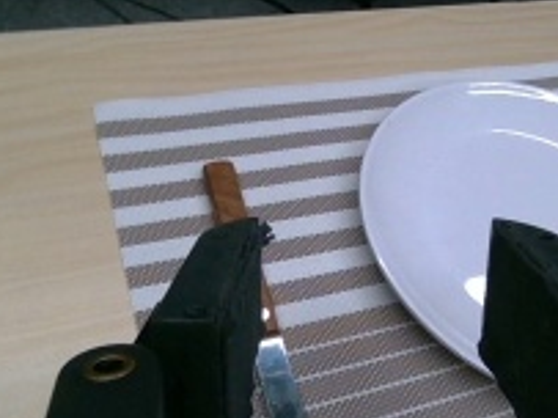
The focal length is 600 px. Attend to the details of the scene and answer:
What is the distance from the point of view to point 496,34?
0.416m

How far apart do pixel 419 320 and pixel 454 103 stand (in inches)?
5.83

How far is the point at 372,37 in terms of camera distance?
1.299 ft

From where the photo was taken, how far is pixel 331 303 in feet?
0.895

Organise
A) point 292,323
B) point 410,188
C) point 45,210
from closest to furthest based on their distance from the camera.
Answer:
point 292,323
point 45,210
point 410,188

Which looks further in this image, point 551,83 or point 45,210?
point 551,83

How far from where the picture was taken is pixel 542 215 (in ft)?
1.026

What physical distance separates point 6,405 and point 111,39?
0.218 metres

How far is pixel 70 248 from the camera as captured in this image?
27.7 cm

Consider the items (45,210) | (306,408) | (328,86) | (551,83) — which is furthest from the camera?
(551,83)

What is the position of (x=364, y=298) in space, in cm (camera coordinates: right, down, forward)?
(4.0, 4.2, 27.7)

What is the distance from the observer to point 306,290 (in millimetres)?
276

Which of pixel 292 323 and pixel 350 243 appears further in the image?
pixel 350 243

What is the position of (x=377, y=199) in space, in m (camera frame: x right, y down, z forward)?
(0.050, -0.005, 0.296)

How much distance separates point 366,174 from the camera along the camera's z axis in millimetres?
299

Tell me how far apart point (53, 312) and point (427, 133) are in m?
0.211

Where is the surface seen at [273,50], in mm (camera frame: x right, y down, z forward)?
(-2, -97, 376)

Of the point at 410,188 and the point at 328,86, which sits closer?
the point at 410,188

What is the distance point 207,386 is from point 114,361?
12 millimetres

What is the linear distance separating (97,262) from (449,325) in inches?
6.29

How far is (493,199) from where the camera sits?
1.036 feet

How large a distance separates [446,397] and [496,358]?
0.566 ft

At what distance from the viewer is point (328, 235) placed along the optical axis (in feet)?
0.972
